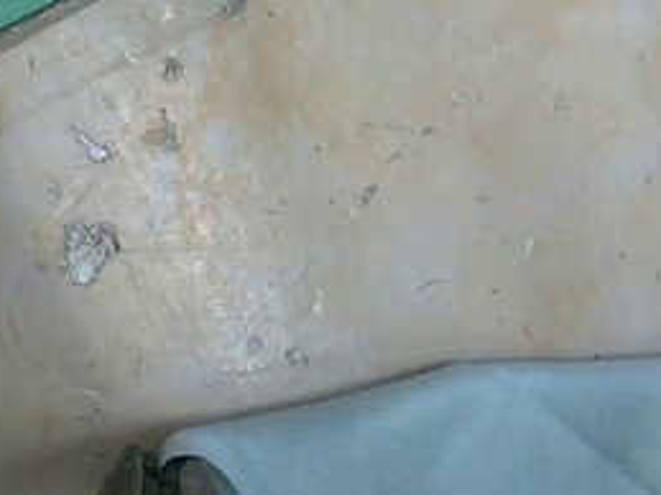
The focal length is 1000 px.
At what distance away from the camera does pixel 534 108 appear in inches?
7.14

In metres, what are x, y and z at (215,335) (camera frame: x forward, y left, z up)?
(0.153, 0.018, -0.013)

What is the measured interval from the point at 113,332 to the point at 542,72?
0.287 feet

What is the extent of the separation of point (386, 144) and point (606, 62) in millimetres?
47

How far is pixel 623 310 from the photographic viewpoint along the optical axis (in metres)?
0.197

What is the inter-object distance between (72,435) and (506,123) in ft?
0.295

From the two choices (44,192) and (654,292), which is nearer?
(44,192)

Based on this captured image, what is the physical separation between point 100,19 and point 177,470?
0.209 ft

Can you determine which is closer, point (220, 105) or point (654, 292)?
point (220, 105)

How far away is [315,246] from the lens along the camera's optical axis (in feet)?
0.527

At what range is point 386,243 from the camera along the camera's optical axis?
168 mm

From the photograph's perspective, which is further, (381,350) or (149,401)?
(381,350)

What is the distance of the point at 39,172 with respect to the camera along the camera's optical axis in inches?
5.37

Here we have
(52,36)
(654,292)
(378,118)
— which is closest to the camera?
(52,36)

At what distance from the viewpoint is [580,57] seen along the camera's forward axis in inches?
7.31

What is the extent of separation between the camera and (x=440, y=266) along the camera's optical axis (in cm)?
17.4

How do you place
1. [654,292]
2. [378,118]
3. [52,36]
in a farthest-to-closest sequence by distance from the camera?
[654,292] > [378,118] > [52,36]

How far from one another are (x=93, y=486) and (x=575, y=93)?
0.352ft

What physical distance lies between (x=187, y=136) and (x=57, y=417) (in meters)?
0.045

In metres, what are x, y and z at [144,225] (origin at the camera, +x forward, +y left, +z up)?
(0.145, 0.027, 0.003)

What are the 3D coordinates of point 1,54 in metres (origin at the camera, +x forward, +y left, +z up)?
(0.132, 0.044, 0.026)

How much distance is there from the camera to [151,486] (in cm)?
12.4

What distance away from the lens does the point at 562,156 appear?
186mm
